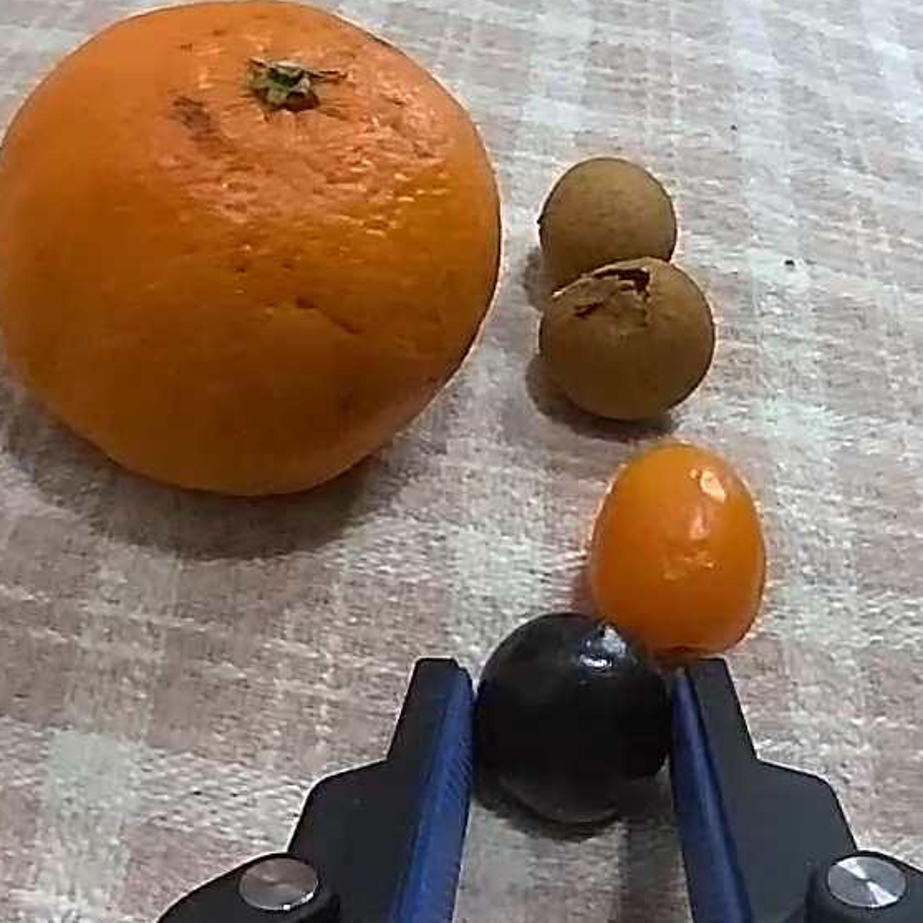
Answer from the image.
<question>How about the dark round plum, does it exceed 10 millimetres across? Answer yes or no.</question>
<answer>yes</answer>
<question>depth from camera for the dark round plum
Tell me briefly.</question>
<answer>That's 109 millimetres.</answer>
